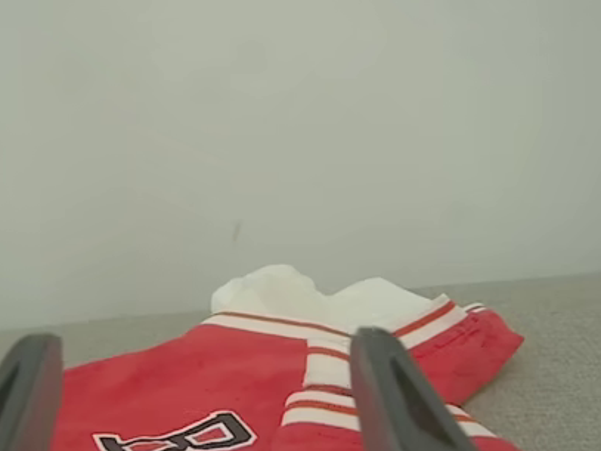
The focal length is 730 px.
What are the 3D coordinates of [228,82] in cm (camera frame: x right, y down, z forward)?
(-5.8, -11.2, 59.0)

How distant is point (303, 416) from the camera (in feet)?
0.823

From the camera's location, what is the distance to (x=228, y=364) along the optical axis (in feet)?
1.126

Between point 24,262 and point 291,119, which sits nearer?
point 291,119

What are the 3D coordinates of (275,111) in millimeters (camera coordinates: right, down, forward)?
(-20, -89, 594)

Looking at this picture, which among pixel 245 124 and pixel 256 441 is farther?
pixel 245 124

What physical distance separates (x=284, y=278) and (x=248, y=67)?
22.4 cm

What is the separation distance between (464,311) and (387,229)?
11.10 inches

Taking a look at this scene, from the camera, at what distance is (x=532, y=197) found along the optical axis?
23.61 inches

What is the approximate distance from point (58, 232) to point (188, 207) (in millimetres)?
124

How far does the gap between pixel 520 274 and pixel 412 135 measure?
0.490ft

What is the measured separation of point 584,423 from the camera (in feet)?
0.971

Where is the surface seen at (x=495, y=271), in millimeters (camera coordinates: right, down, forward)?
(163, 40, 620)

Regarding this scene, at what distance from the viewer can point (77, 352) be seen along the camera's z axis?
42.1 centimetres

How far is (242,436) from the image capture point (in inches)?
11.51

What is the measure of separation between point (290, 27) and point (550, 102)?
0.671 ft

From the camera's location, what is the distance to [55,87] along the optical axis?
600 mm

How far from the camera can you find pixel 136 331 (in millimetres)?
451

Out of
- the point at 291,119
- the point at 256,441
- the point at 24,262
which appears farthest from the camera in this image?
the point at 24,262

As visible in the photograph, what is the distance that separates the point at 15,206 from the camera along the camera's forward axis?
63.4cm

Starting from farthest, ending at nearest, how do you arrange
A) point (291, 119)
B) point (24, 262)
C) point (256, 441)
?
point (24, 262) → point (291, 119) → point (256, 441)

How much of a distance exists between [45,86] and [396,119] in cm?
28.8
